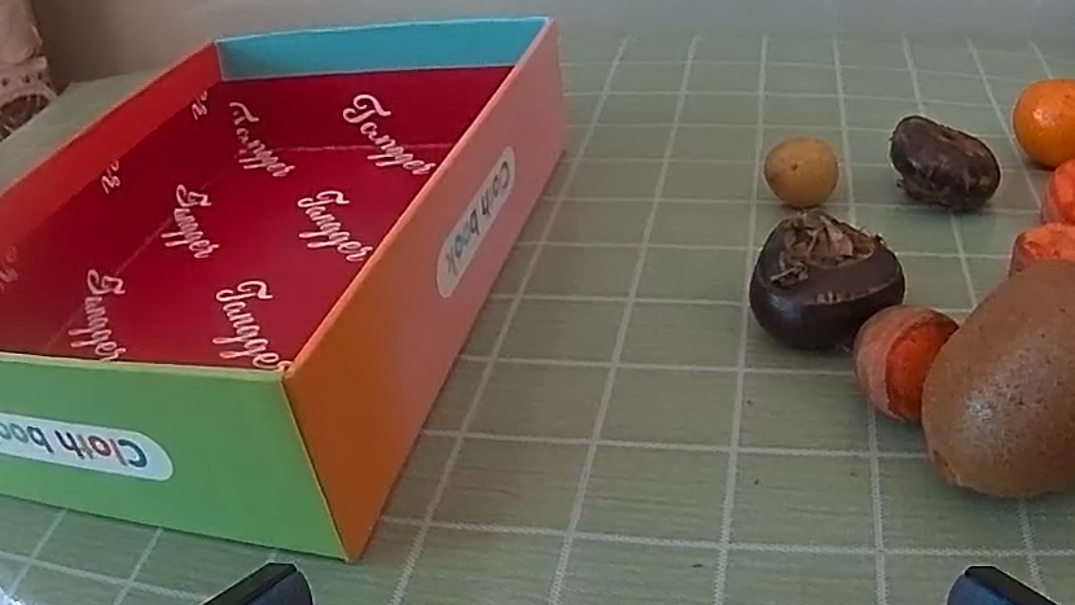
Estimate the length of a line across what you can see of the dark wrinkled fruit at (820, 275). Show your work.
Actual span ≈ 4.5 cm
Edge pixels: (758, 322), (874, 236)
Span in the image = √((874 − 758)² + (322 − 236)²) = 144 px
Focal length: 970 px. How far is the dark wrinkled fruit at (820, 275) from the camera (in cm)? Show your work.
Depth = focal length × actual span ÷ span in the image = 970 × 4.5 ÷ 144 = 30.3 cm
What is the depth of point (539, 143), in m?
0.371
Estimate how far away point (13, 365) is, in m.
0.206
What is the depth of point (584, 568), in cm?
22.8
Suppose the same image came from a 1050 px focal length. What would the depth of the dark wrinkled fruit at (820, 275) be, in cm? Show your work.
Depth = focal length × actual span ÷ span in the image = 1050 × 4.5 ÷ 144 = 32.8 cm
